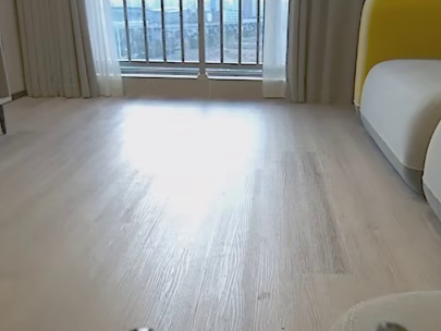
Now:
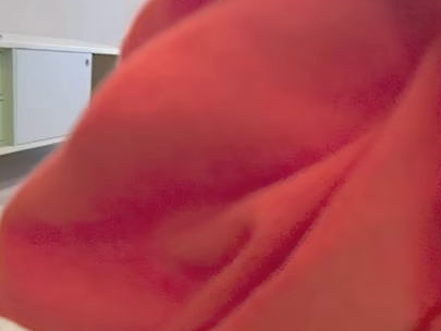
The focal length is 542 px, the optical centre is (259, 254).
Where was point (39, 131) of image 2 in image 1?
out of view
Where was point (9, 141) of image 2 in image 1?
out of view
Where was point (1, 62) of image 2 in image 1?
out of view
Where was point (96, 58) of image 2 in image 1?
out of view
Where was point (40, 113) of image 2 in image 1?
out of view
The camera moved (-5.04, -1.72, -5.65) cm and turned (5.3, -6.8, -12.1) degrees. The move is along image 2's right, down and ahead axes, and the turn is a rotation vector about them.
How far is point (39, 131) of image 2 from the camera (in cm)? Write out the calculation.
In image 1: out of view, so can't triangulate
Estimated depth ≈ 192.7 cm
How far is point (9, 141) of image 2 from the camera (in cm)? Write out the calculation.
In image 1: out of view, so can't triangulate
Estimated depth ≈ 179.6 cm
